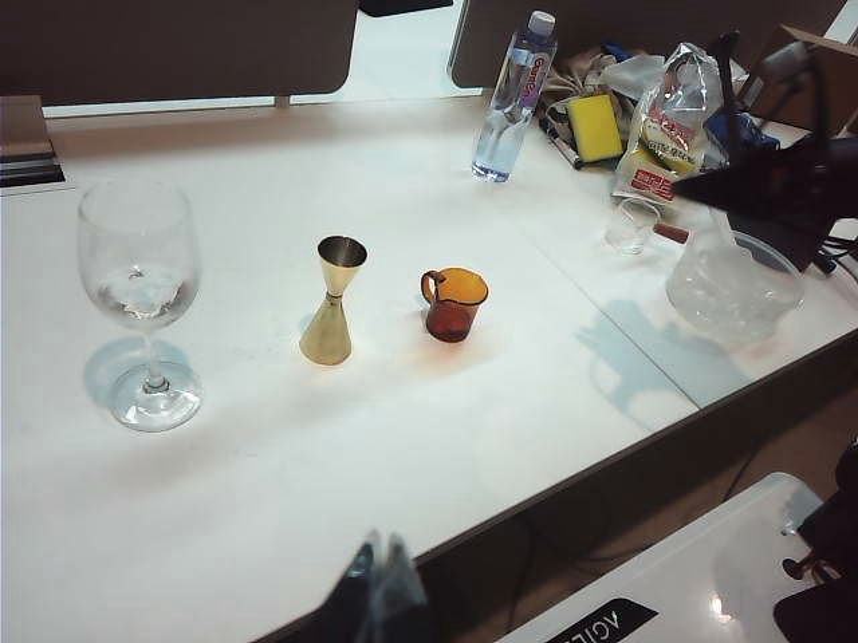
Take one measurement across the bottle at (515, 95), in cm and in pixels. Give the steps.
Real size ~ 5.8 cm
Endpoints: (495, 89), (535, 102)
Apparent size = sqrt((535 - 495)**2 + (102 - 89)**2) = 42 px
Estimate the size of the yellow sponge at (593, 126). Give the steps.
Real size ~ 10.4 cm
Endpoints: (586, 98), (602, 158)
Apparent size = sqrt((602 - 586)**2 + (158 - 98)**2) = 62 px
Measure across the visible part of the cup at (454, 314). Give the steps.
Real size ~ 8.0 cm
Endpoints: (454, 268), (454, 342)
Apparent size = 342 - 268 = 74 px
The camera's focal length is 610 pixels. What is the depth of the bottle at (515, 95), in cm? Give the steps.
Distance = focal length * real size / apparent size = 610 * 5.8 / 42 = 84.2 cm
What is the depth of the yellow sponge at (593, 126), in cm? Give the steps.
Distance = focal length * real size / apparent size = 610 * 10.4 / 62 = 102.3 cm
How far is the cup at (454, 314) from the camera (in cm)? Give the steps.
Distance = focal length * real size / apparent size = 610 * 8.0 / 74 = 65.9 cm
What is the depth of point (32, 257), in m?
0.61
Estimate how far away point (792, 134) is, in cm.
139.8
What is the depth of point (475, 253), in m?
0.79
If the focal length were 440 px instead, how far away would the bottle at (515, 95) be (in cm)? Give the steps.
Distance = focal length * real size / apparent size = 440 * 5.8 / 42 = 60.8 cm
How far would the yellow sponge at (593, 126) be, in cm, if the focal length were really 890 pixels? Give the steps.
Distance = focal length * real size / apparent size = 890 * 10.4 / 62 = 149.3 cm
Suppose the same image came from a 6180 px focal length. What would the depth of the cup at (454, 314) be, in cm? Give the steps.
Distance = focal length * real size / apparent size = 6180 * 8.0 / 74 = 668.1 cm
